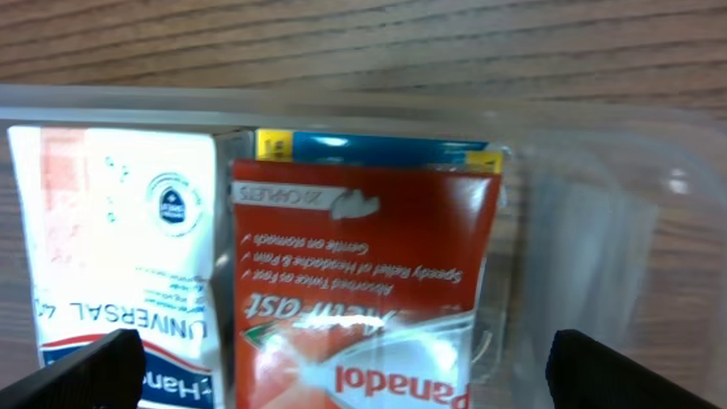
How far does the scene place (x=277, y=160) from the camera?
13.3 cm

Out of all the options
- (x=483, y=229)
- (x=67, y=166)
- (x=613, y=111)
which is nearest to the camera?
(x=483, y=229)

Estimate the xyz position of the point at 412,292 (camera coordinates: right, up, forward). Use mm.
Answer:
(13, -24, 119)

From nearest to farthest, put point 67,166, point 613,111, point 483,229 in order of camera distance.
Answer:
1. point 483,229
2. point 67,166
3. point 613,111

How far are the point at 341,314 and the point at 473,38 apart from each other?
0.11m

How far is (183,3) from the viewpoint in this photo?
0.546ft

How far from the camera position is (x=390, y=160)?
0.13m

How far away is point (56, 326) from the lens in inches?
6.09

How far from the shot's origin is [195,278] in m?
0.14

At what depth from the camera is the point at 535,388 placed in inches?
7.54

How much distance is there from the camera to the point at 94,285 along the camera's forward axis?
148 mm

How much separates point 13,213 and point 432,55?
0.20 m

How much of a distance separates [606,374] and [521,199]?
104mm

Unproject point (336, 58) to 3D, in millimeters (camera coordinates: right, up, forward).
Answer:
(-11, 58, 167)

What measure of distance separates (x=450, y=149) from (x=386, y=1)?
73 millimetres

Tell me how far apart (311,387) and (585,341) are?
0.07 m

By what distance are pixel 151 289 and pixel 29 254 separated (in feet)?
0.17

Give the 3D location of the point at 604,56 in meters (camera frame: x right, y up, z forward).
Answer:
(0.089, 0.055, 0.160)

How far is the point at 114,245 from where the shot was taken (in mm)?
143

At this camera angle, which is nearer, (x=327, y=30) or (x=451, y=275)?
(x=451, y=275)

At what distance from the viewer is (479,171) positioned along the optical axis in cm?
12.4

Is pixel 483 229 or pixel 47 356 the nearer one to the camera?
pixel 483 229
